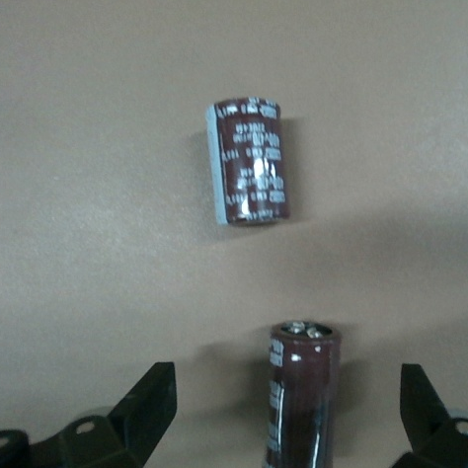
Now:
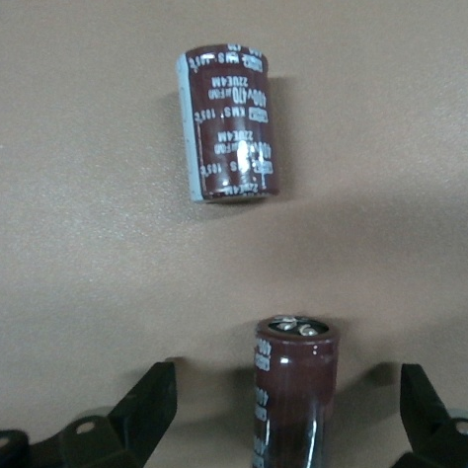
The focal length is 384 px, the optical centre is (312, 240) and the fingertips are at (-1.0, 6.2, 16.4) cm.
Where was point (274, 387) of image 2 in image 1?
[286, 381]
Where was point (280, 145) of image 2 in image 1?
[290, 175]
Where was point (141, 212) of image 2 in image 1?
[172, 233]
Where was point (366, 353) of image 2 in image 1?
[366, 354]
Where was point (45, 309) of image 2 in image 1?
[91, 315]
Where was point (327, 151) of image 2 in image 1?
[330, 180]
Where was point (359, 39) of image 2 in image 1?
[357, 85]
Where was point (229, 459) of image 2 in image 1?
[246, 445]
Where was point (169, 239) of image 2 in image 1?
[195, 255]
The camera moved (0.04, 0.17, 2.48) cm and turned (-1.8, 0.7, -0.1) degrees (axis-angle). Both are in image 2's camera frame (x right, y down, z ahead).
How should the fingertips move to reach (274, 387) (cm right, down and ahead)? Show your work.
Match in image 1: (286, 381)
Lens distortion: small, but the parallax is too slight for a reliable depth
Depth by eye ≈ 12.2 cm
Right of the camera = (x - centre x) × depth / focal length = (274 - 312) × 12.2 / 384 = -1.2 cm
Down from the camera = (y - centre y) × depth / focal length = (387 - 240) × 12.2 / 384 = 4.7 cm
From the fingertips = (right, down, depth) - fingertips = (-1.2, 4.7, 12.2) - (-1.0, 6.2, 16.4) = (-0.2, -1.5, -4.2) cm
Would closing now pinch that exact spot? no
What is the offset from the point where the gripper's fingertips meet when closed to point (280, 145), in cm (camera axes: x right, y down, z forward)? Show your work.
Match in image 1: (290, 175)
Lens distortion: small
Without the rotation = (290, 175) rotated by (1.8, -0.7, 0.1) degrees = (285, 162)
Disparity in y = 162 - 145 = 17 px
Pixels from centre = 162 - 240 = -78 px
Depth = (focal length × move down - pixels from centre × move ahead) / disparity = (384 × 0.17 - (-78) × 2.48) / 17 = (65.28 - (-193.44)) / 17 = 258.72 / 17 = 15.2 cm
Right of the camera = (x - centre x) × depth / focal length = (280 - 312) × 15.2 / 384 = -1.3 cm
Down from the camera = (y - centre y) × depth / focal length = (145 - 240) × 15.2 / 384 = -3.8 cm
From the fingertips = (right, down, depth) - fingertips = (-1.3, -3.8, 15.2) - (-1.0, 6.2, 16.4) = (-0.3, -10.0, -1.2) cm
Would closing now pinch that exact spot? no
